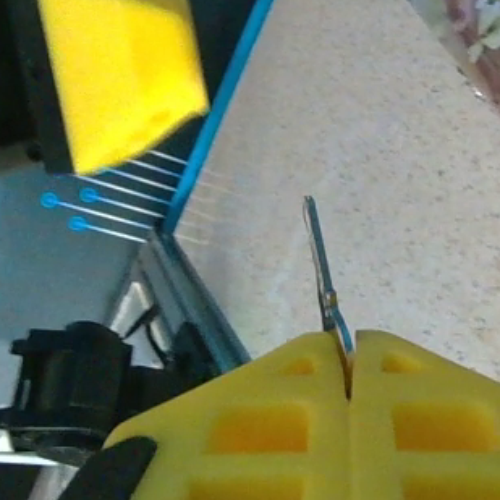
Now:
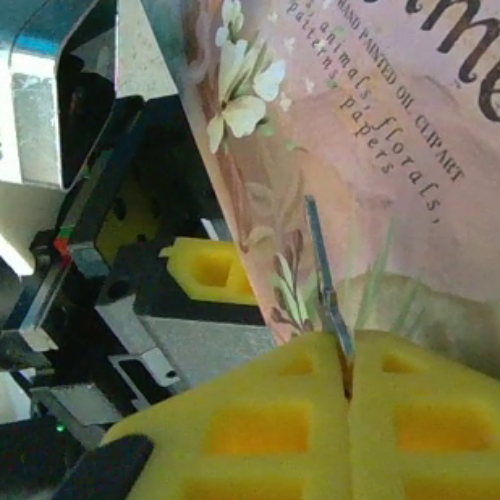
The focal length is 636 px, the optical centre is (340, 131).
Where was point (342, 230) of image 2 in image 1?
out of view
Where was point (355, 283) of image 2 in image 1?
out of view
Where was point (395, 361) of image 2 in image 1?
on the gripper
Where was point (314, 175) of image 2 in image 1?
out of view
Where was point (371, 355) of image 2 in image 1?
on the gripper
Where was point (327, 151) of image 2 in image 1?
out of view
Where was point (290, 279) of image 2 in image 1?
out of view
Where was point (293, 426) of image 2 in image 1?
on the gripper
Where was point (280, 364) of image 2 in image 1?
on the gripper
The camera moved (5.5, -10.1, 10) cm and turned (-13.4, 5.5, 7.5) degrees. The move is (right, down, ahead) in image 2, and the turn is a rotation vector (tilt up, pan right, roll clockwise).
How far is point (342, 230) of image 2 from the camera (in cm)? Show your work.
Same point in image 1: out of view, so can't triangulate
Estimated depth ~ 11.7 cm
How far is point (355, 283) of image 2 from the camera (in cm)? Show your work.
Same point in image 1: out of view, so can't triangulate
Estimated depth ~ 11.3 cm
